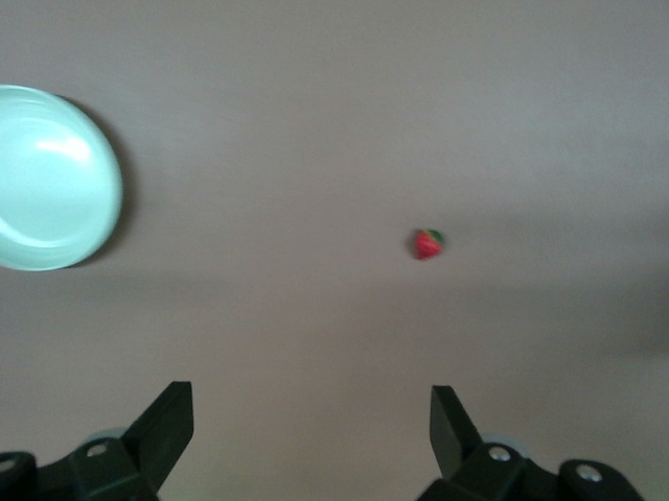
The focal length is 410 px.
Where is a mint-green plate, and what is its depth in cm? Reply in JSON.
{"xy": [61, 190], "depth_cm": 45.5}
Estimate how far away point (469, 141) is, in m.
0.461
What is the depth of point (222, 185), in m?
0.465
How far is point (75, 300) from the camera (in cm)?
49.0
